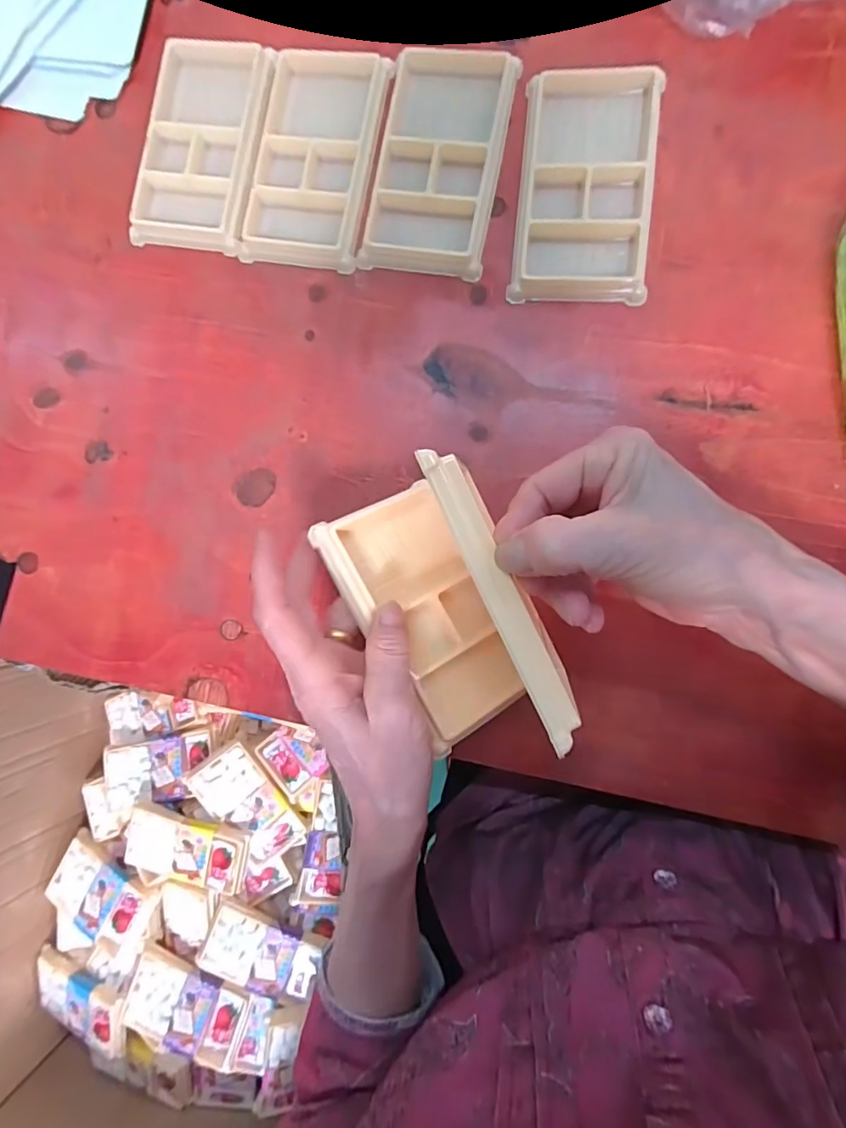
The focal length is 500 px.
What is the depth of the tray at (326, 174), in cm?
32.4
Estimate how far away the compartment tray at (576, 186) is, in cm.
30.0
